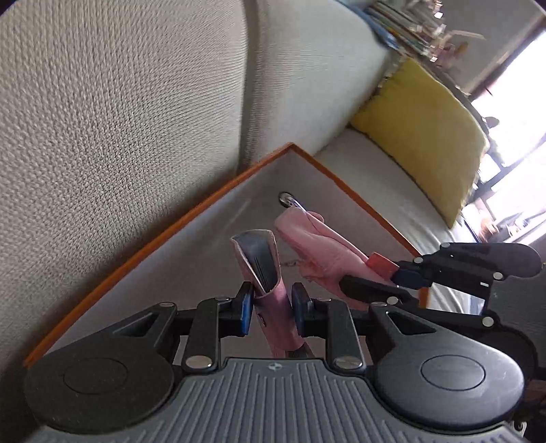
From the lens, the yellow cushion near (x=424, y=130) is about 62.0 cm away.
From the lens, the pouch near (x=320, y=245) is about 17.3 cm away.
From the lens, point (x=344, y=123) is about 58.5 cm away.
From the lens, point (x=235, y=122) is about 19.6 cm away.
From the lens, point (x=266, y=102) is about 22.4 cm away.
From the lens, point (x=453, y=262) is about 15.4 cm away.
